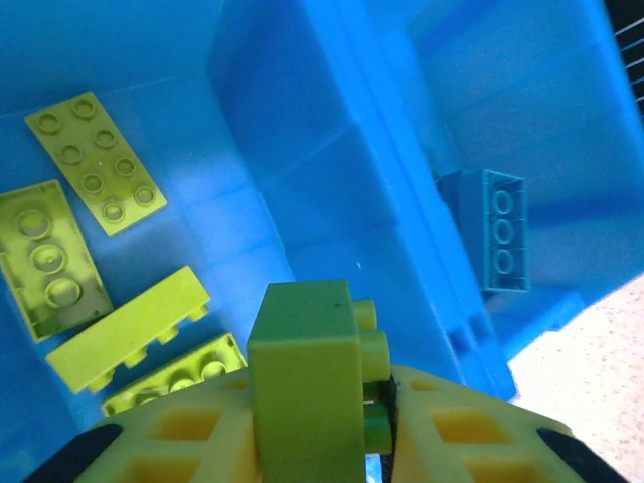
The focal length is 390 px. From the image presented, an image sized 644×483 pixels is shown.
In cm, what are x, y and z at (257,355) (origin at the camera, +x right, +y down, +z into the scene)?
(-1.1, 1.9, 6.4)

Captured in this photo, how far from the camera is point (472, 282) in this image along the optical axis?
0.140 m

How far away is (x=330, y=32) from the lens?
0.129 meters

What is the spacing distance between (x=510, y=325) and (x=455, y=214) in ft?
0.257

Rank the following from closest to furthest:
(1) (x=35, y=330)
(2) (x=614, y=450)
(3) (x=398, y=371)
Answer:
(3) (x=398, y=371) → (1) (x=35, y=330) → (2) (x=614, y=450)

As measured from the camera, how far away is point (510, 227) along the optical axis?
0.212m

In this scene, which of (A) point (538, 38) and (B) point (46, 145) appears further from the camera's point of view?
(A) point (538, 38)

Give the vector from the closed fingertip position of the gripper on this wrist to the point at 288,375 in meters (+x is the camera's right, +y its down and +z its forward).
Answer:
(-0.007, -0.012, -0.028)

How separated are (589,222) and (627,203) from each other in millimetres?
23

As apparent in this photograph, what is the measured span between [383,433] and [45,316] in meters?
0.158

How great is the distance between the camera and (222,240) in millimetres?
211

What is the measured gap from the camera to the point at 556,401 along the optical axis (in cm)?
31.3

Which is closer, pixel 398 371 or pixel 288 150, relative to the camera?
pixel 398 371

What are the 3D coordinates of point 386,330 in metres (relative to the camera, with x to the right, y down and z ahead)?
(0.027, 0.037, 0.161)

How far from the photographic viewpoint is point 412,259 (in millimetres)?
132

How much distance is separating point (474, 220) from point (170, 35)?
0.570 ft

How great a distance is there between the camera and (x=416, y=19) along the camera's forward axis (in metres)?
0.275

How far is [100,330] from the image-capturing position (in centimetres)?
15.9

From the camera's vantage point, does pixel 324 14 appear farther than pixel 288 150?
No

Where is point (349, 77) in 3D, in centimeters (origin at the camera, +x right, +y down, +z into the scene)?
(0.9, -5.4, 13.0)

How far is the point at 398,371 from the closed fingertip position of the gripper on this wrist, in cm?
1.9

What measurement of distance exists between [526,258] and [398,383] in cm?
16.9

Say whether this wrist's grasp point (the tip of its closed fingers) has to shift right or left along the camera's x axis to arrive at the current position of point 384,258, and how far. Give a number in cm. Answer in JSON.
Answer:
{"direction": "right", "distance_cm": 2.2}

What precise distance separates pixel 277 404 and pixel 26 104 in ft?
0.611

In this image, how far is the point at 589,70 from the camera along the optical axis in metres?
0.208

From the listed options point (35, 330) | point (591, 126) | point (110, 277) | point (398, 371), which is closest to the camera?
point (398, 371)

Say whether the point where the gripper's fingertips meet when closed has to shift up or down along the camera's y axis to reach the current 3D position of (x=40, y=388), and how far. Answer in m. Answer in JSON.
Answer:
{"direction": "down", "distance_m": 0.031}
